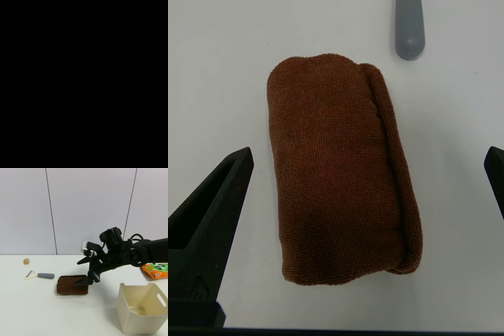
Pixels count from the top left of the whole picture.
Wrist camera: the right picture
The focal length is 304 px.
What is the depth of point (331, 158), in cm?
15.9
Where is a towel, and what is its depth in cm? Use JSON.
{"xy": [339, 173], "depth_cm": 15.7}
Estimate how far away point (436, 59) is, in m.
0.261
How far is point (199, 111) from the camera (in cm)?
21.8
